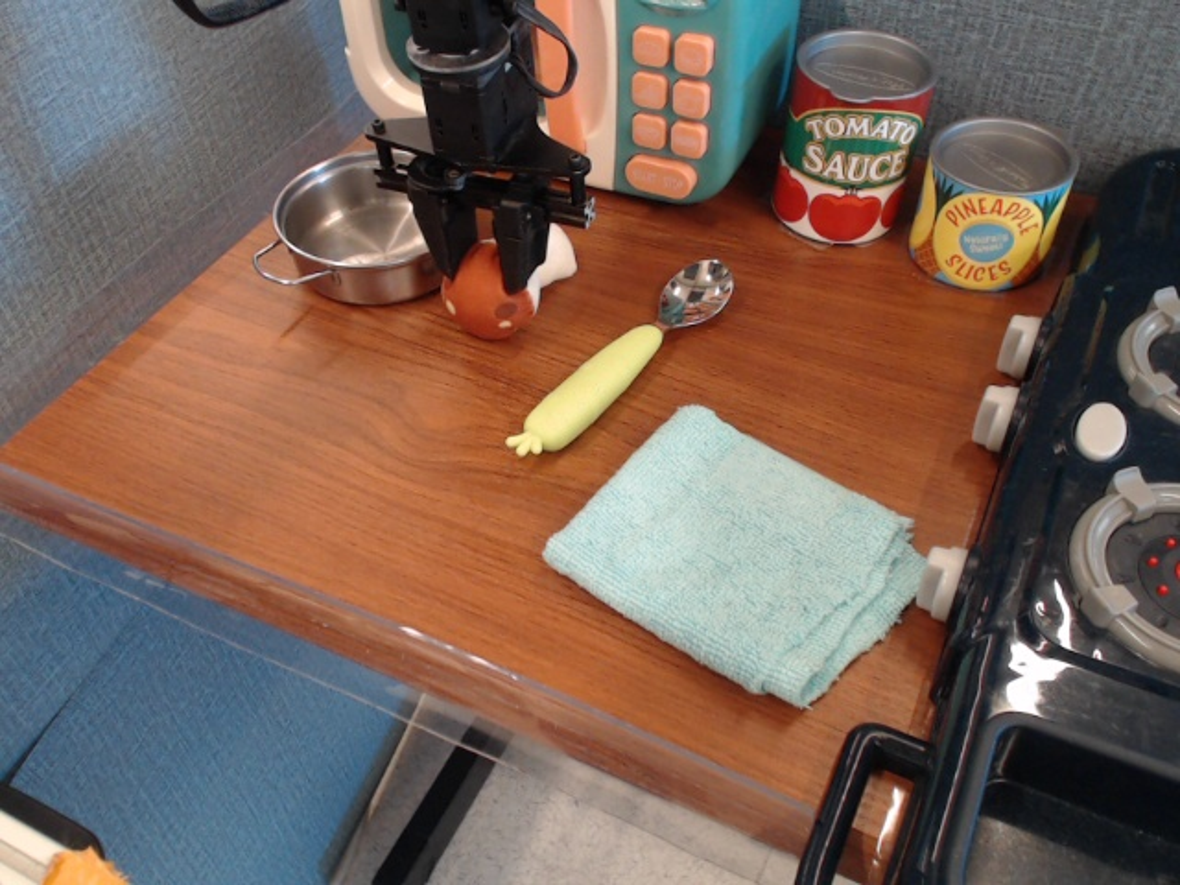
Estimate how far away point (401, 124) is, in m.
0.476
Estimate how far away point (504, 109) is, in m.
0.448
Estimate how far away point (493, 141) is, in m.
0.446
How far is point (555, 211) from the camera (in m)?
0.462
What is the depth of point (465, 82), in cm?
42.7
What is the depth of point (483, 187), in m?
0.472
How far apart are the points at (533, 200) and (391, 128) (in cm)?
7.1
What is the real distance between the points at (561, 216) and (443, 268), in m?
0.069
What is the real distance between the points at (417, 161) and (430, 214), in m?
0.023
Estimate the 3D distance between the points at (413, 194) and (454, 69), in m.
0.073
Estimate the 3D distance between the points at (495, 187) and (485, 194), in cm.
0.5
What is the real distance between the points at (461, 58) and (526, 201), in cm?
6.3
